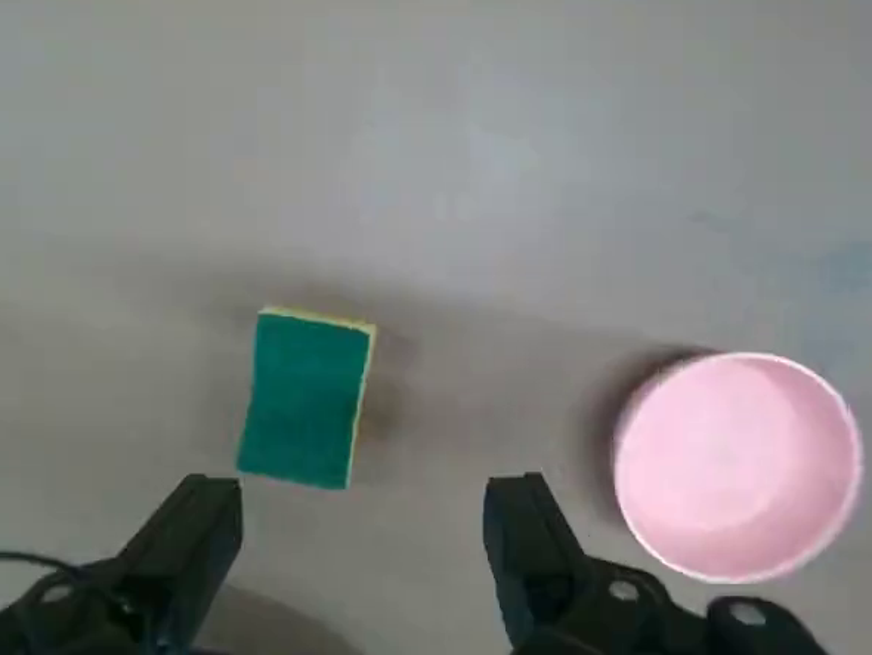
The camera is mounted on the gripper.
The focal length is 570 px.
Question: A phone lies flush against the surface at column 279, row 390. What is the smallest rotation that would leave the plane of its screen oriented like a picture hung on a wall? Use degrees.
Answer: 88 degrees

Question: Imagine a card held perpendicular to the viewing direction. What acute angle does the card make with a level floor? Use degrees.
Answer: 10 degrees

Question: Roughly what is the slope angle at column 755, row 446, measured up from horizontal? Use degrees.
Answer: 10 degrees

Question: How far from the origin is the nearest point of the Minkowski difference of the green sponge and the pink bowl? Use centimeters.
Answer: 15 centimetres

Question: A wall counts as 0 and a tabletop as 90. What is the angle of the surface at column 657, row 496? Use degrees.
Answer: 72 degrees

